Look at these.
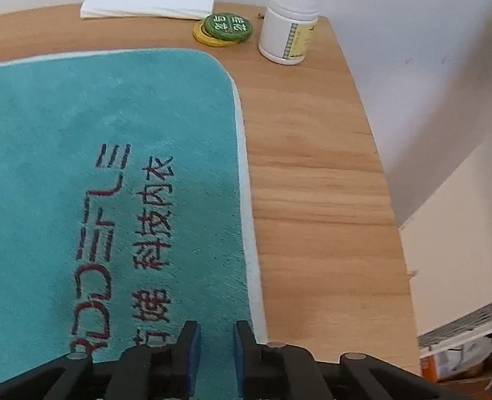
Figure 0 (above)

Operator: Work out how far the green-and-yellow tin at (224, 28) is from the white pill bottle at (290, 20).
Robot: 59 mm
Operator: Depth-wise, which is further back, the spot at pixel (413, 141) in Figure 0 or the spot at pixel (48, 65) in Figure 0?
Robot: The more distant is the spot at pixel (413, 141) in Figure 0.
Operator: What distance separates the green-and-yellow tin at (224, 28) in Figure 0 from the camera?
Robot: The green-and-yellow tin at (224, 28) in Figure 0 sits about 276 mm away.
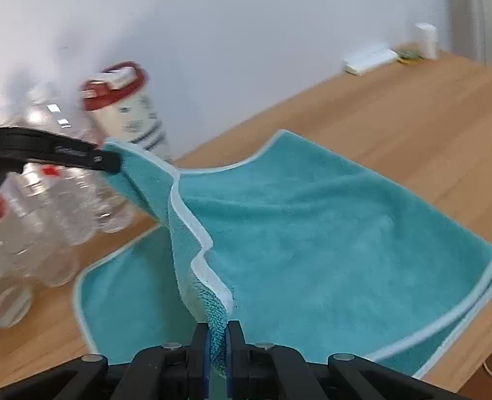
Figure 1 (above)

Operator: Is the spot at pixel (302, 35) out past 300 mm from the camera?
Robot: yep
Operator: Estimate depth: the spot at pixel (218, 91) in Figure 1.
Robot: 533 mm, roughly.
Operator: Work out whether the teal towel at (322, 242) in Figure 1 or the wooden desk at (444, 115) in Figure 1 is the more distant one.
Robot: The more distant is the wooden desk.
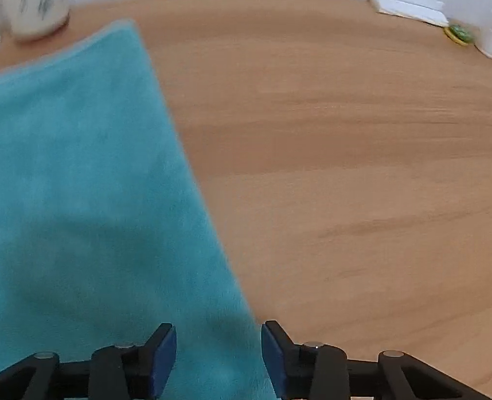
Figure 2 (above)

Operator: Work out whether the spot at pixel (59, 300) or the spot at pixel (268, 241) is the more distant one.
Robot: The spot at pixel (268, 241) is further away.
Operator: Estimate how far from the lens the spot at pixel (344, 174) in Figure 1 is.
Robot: 376 mm from the camera.
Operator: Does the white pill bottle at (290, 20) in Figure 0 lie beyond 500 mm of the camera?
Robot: nope
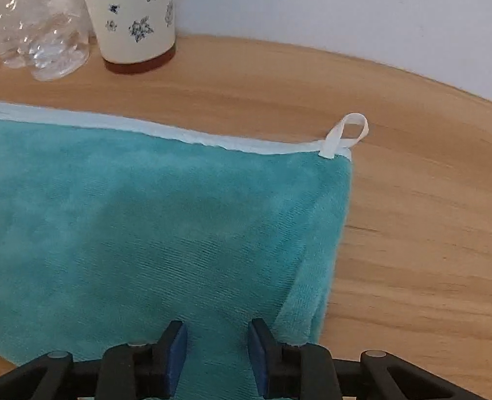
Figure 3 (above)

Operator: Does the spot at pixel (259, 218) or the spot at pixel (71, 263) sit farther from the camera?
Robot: My answer is the spot at pixel (259, 218).
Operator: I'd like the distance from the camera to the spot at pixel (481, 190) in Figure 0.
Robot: Looks like 322 mm.
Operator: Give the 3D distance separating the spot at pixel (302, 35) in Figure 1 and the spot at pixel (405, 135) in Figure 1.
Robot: That's roughly 262 mm.
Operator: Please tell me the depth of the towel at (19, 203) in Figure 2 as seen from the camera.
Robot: 212 mm, roughly.
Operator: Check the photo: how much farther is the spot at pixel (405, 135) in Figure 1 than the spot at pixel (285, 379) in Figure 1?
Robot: The spot at pixel (405, 135) in Figure 1 is 338 mm farther back.
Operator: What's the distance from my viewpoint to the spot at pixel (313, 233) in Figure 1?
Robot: 331 mm from the camera.
